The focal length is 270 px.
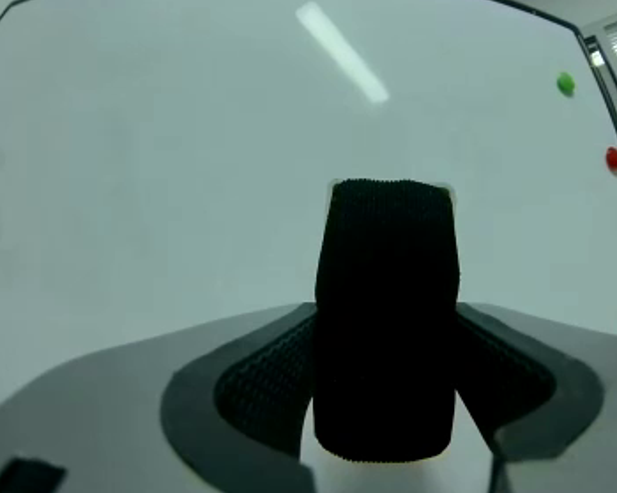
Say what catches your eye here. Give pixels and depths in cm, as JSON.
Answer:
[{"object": "black eraser", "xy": [382, 294], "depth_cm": 9.4}]

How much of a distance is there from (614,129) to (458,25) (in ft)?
0.862

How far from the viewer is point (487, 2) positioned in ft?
0.694

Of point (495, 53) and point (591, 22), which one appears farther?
point (591, 22)

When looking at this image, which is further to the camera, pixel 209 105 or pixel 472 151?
pixel 209 105

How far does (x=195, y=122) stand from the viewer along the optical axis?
0.219m

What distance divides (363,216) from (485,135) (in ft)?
0.643

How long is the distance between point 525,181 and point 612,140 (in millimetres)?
188

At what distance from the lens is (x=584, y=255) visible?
0.572ft

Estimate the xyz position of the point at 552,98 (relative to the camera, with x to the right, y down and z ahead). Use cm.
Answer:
(28.0, -16.3, 19.2)

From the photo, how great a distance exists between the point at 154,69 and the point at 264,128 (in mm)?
146

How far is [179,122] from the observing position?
0.220 m

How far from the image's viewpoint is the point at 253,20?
0.228m

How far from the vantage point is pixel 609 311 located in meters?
0.165

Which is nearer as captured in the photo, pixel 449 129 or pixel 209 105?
pixel 449 129

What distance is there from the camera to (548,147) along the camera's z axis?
0.615ft

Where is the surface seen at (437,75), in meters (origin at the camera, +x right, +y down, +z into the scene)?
(0.123, -0.169, 0.205)

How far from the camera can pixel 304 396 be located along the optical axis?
0.298ft
